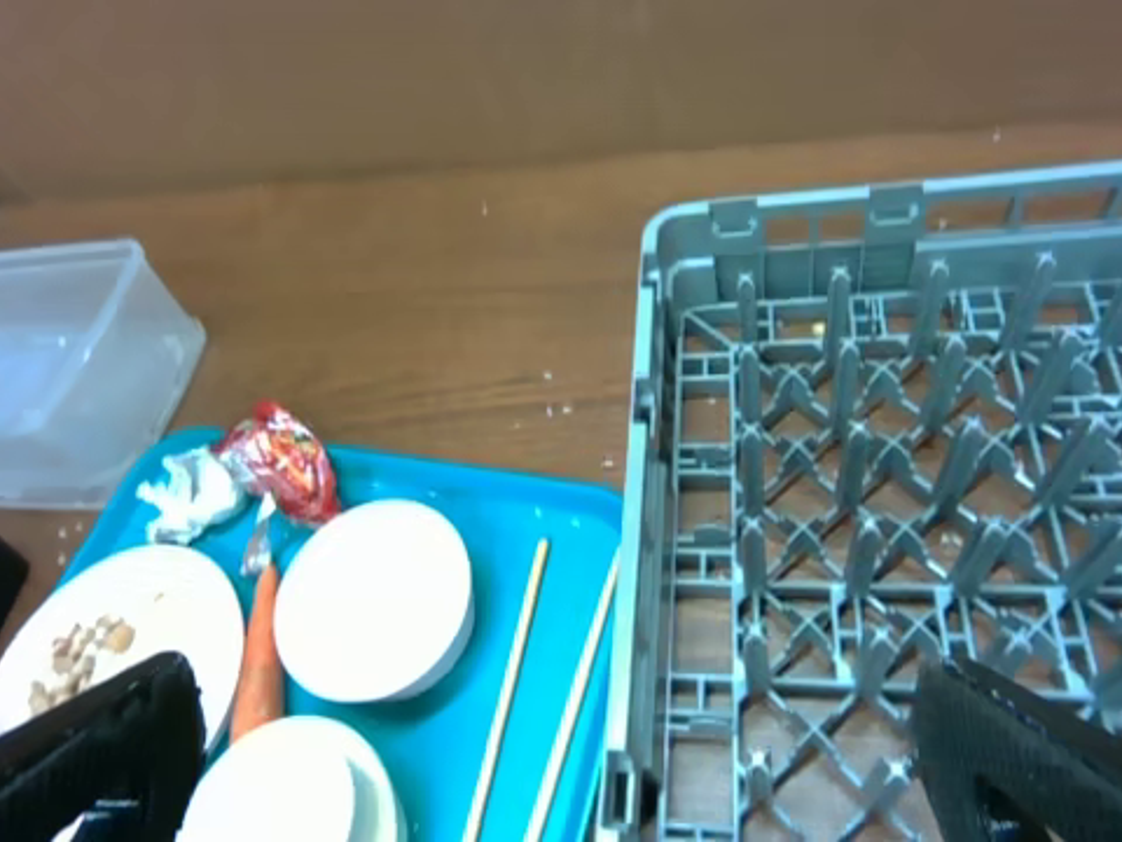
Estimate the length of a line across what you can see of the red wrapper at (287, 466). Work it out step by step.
Actual size ≈ 5.5 cm
Opposite edges: (260, 494), (317, 438)
Size in the image = sqrt((317 - 260)^2 + (494 - 438)^2) = 80 px
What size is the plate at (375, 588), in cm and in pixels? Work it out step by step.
Actual size ≈ 11.6 cm
Opposite edges: (374, 504), (374, 700)
Size in the image = 700 - 504 = 196 px
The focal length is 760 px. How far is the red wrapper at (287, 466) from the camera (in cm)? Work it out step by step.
Distance from the camera = focal length * actual size / size in the image = 760 * 5.5 / 80 = 52.2 cm
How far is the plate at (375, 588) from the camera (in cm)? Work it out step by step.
Distance from the camera = focal length * actual size / size in the image = 760 * 11.6 / 196 = 45.0 cm
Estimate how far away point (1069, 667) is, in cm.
36.0
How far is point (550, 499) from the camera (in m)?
0.49
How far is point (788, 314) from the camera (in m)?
0.53
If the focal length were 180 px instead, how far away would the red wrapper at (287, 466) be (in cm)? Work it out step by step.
Distance from the camera = focal length * actual size / size in the image = 180 * 5.5 / 80 = 12.4 cm
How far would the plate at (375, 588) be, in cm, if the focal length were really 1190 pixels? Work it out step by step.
Distance from the camera = focal length * actual size / size in the image = 1190 * 11.6 / 196 = 70.4 cm
